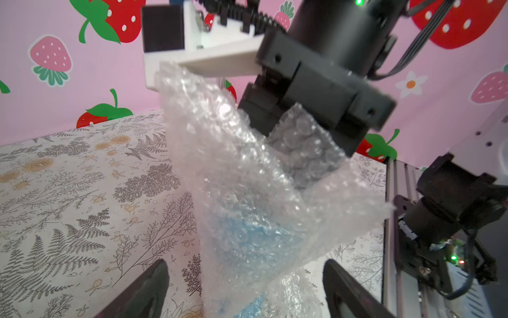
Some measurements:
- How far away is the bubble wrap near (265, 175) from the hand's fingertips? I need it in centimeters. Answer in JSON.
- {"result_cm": 5.1}
